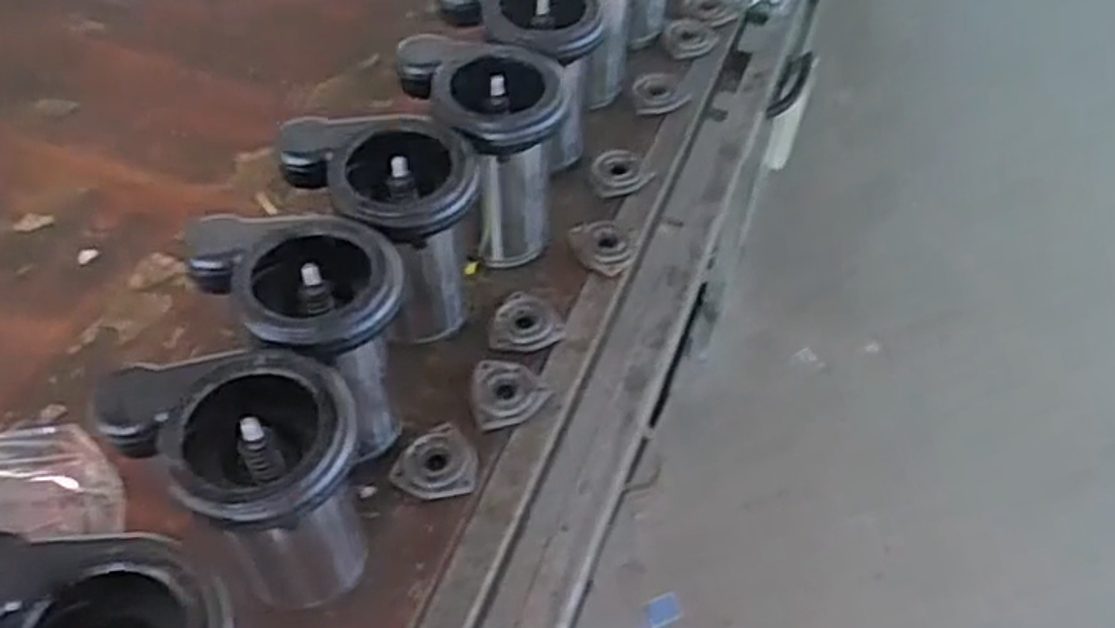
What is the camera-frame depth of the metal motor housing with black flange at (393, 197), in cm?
82.4
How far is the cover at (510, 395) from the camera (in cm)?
81.9
